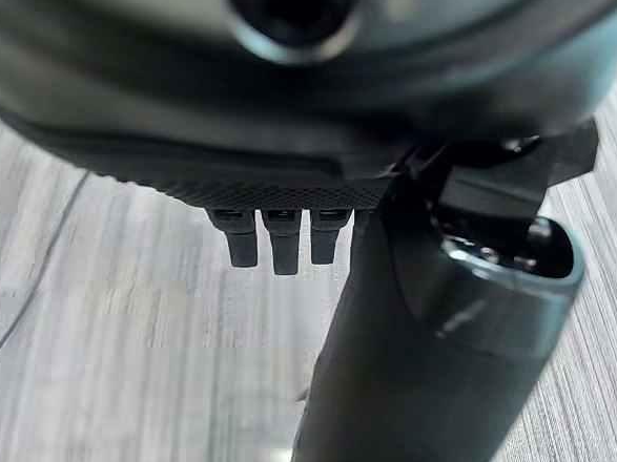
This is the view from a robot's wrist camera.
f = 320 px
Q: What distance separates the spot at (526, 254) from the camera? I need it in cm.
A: 6.1
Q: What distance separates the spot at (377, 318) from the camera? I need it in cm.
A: 7.0
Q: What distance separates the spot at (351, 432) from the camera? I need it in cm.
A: 8.3
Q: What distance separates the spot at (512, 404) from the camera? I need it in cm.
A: 6.8
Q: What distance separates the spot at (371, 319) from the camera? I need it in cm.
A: 7.2
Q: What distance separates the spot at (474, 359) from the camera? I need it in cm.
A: 6.0
